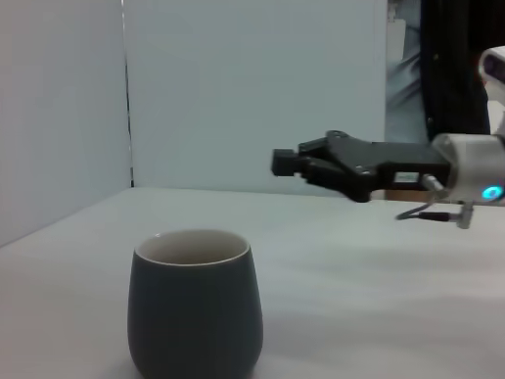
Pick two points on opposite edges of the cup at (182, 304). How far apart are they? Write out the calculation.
Physical size ≈ 8.8 cm
Opposite edges: (128, 304), (260, 304)
Apparent size = 260 − 128 = 132 px
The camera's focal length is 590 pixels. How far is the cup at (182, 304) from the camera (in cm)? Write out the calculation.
Depth = focal length × physical size ÷ apparent size = 590 × 8.8 ÷ 132 = 39.3 cm
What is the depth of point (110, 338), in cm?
46.5
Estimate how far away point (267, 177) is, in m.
0.91
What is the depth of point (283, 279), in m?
0.57
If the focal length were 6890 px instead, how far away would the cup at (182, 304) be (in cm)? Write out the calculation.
Depth = focal length × physical size ÷ apparent size = 6890 × 8.8 ÷ 132 = 459.3 cm
